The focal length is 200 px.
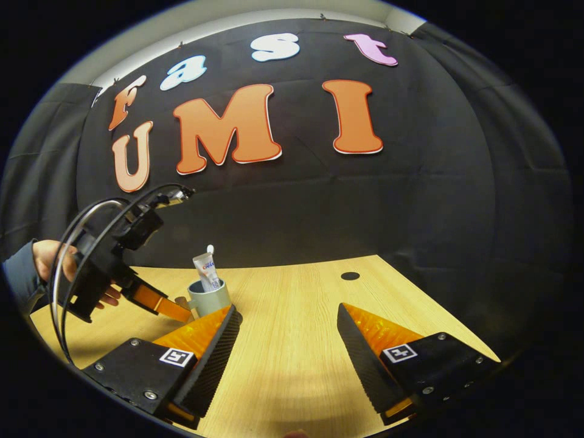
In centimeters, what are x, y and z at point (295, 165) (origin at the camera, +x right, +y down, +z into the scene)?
(1.3, -17.6, 55.0)

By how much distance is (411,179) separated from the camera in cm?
53.4

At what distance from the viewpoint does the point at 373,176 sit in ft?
1.787

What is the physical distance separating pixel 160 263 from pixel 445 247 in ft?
3.825

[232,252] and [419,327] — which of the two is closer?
[419,327]

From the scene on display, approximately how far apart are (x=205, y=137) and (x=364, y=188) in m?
0.530

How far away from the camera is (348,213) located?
0.584 meters

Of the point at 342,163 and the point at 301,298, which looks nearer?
the point at 301,298

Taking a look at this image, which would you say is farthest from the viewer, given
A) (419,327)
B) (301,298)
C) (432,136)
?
(432,136)

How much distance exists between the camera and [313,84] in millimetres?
481

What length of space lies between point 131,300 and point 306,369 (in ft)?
0.931

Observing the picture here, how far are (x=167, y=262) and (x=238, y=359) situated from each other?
641 mm

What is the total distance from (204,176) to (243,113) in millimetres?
262

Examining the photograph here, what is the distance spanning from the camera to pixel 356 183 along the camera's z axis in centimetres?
55.5

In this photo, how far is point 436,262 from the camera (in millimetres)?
584

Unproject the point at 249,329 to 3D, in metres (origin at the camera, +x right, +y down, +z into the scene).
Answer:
(-0.077, 0.230, 0.299)

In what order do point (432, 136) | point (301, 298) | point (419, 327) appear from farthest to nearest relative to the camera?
point (432, 136)
point (301, 298)
point (419, 327)

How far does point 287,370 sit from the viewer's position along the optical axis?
0.189 metres

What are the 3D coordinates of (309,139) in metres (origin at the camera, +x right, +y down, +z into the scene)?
(0.053, -0.263, 0.526)

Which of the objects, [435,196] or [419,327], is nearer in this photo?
[419,327]

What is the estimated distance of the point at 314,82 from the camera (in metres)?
0.479

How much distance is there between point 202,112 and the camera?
0.511 m

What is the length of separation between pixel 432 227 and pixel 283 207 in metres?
0.530
